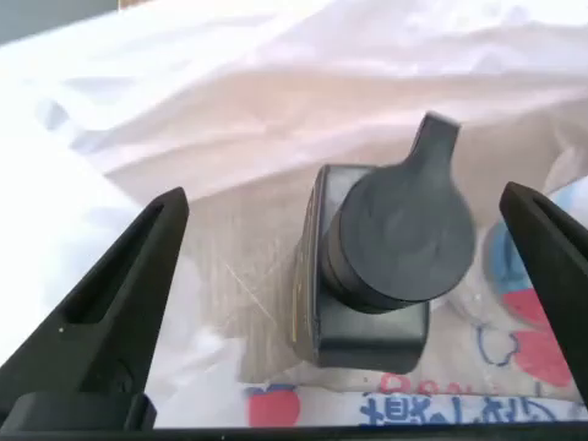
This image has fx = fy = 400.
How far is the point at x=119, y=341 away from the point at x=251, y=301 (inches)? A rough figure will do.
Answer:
Around 5 in.
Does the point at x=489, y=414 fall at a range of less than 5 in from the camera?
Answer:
No
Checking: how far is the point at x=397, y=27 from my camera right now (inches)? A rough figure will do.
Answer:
6 in, roughly.
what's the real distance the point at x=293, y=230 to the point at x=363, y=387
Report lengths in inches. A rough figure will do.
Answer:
They're about 4 in apart.
